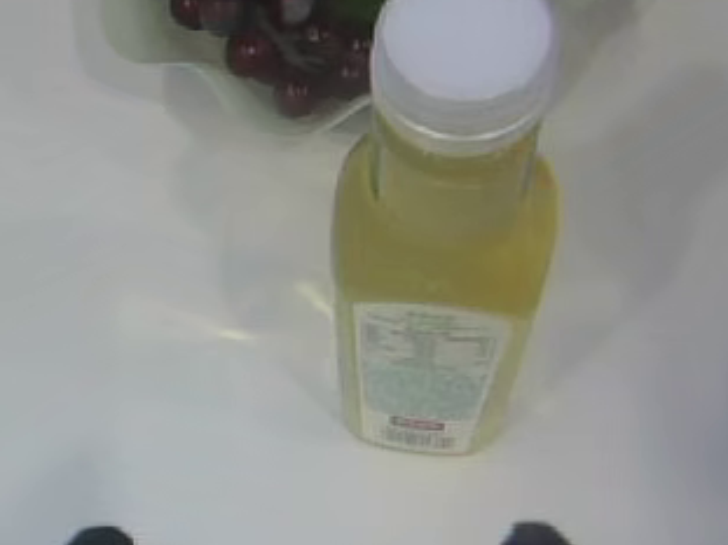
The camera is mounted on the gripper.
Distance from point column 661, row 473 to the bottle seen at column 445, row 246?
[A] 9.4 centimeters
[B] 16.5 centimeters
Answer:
B
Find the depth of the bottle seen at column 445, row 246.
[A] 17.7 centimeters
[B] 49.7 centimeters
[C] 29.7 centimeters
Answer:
C
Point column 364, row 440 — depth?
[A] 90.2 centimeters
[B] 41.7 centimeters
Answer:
B
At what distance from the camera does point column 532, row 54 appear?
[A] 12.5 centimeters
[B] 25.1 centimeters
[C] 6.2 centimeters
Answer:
B
